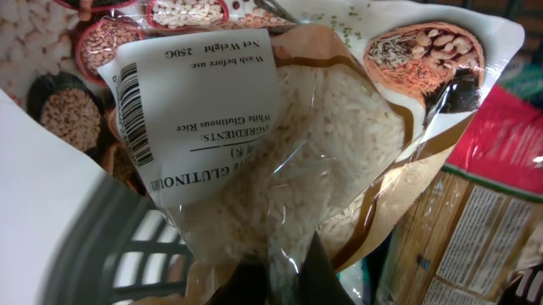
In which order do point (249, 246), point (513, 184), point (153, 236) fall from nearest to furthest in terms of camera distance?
point (249, 246)
point (513, 184)
point (153, 236)

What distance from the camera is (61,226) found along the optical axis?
185 millimetres

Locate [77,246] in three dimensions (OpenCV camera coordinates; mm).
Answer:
(-133, 63, 185)

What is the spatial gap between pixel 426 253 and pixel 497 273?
44mm

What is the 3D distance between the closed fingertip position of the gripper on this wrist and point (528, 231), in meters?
0.183

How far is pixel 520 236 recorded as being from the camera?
17.6 centimetres

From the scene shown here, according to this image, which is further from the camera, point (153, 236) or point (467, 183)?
point (153, 236)

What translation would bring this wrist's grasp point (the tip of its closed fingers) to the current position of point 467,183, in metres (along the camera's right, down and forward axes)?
(0.129, -0.013, 0.085)

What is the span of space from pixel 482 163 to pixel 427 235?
0.060 metres

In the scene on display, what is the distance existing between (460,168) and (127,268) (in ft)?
0.792

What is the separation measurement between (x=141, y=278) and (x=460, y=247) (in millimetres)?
229

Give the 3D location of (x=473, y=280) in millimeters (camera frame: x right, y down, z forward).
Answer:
(137, 88, 187)

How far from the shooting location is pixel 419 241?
19.5 centimetres

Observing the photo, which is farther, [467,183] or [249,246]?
[467,183]

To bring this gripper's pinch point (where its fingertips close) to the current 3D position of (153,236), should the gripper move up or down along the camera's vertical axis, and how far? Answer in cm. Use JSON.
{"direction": "down", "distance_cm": 3.0}

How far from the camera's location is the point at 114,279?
0.193m

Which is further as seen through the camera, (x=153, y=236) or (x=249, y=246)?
(x=153, y=236)

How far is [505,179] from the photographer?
172 mm

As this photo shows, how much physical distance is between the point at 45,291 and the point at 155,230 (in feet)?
0.245

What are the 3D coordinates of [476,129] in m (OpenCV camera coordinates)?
(0.131, -0.015, 0.176)

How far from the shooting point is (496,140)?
17.2 centimetres

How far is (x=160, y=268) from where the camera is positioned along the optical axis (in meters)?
0.211

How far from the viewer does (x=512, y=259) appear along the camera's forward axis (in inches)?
7.06

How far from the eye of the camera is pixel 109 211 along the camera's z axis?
0.636 feet

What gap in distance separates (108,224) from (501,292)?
277 millimetres

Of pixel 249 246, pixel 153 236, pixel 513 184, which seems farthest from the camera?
pixel 153 236
